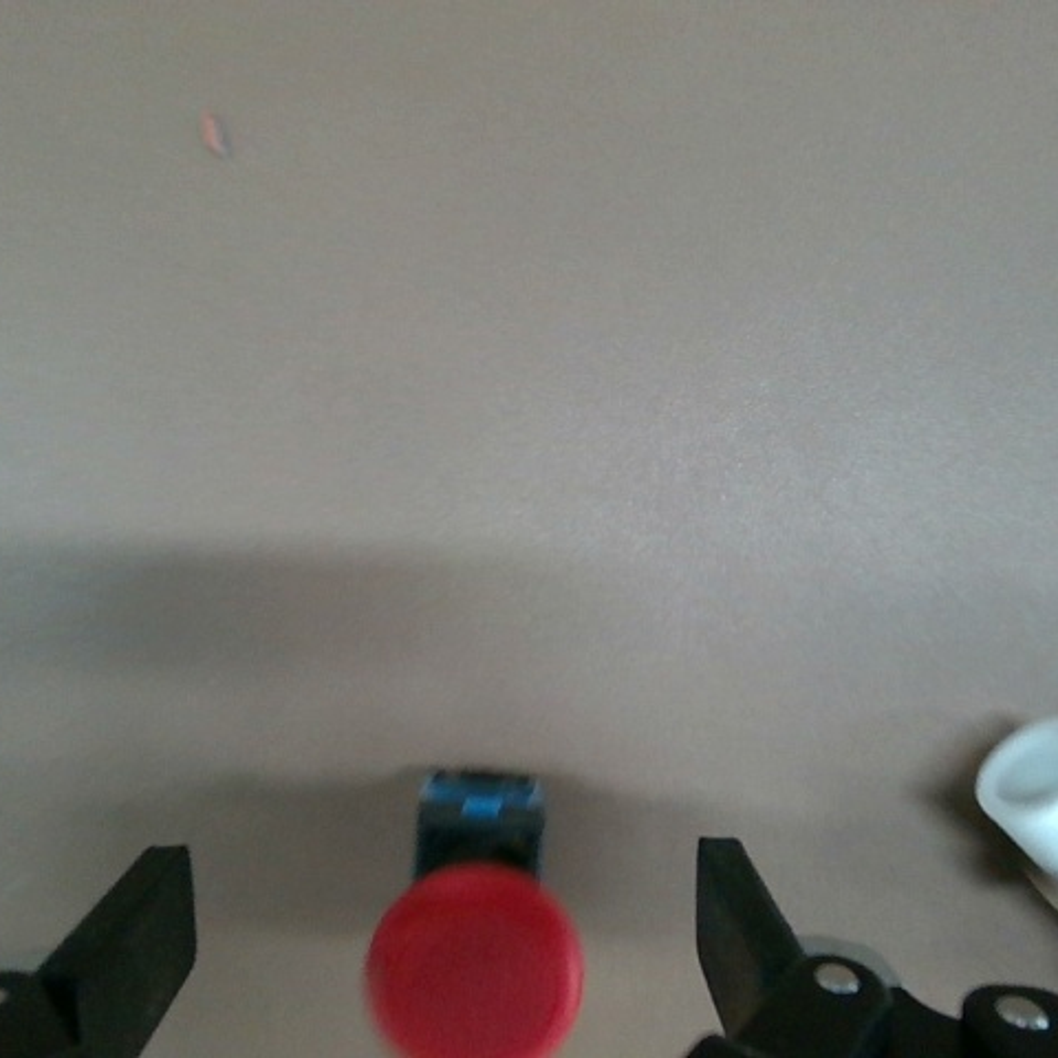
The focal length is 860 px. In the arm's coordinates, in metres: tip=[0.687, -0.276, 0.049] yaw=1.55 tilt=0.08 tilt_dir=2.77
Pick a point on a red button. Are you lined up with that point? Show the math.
Red button: at (474, 970)
Spot straight below the gripper: (449, 861)
Offset right in the image ≈ 0.005 m
Offset up in the image ≈ -0.014 m
Image right, in the arm's axes = (cos(yaw), sin(yaw)) = (cos(1.55), sin(1.55)) = (0.021, 1.000)
Image up, in the arm's axes = (-sin(yaw), cos(yaw)) = (-1.000, 0.021)
Move = offset right * image right + offset up * image up = 0.005 * (0.021, 1.000) + (-0.014) * (-1.000, 0.021) = (0.014, 0.005) m
Target = tip + move = (0.687, -0.276) + (0.014, 0.005) = (0.701, -0.271) m
Length of the move = sqrt(0.014^2 + 0.005^2) = 0.015 m
Lined up (within 0.02 m)? 0.015 < 0.02, so yes
